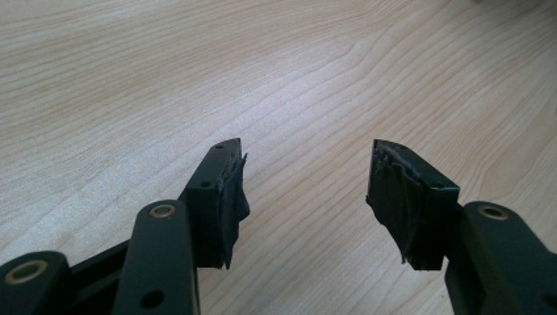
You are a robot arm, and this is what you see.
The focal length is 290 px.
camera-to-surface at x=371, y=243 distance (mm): 152
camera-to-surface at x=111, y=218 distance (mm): 119
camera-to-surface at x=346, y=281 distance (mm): 142
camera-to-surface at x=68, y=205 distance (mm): 116
